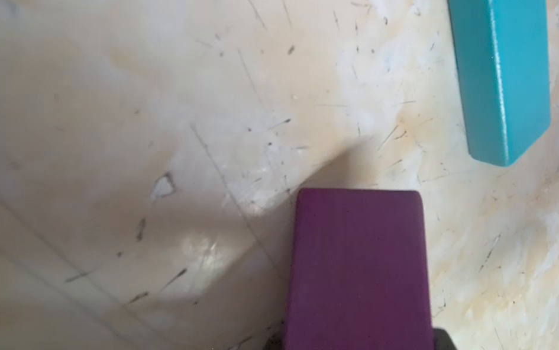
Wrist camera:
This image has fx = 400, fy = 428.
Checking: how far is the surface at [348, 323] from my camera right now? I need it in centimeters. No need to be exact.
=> 8 centimetres
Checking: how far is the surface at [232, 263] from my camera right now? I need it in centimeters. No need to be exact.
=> 9 centimetres
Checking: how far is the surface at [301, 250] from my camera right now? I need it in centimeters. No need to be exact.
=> 9 centimetres
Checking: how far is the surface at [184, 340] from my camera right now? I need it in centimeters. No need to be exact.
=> 9 centimetres
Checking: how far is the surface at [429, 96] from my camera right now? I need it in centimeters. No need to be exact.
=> 11 centimetres
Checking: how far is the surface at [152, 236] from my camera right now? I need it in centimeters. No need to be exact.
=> 8 centimetres
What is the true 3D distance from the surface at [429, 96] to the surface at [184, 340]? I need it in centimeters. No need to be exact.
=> 8 centimetres
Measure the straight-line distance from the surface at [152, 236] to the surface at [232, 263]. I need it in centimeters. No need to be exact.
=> 2 centimetres
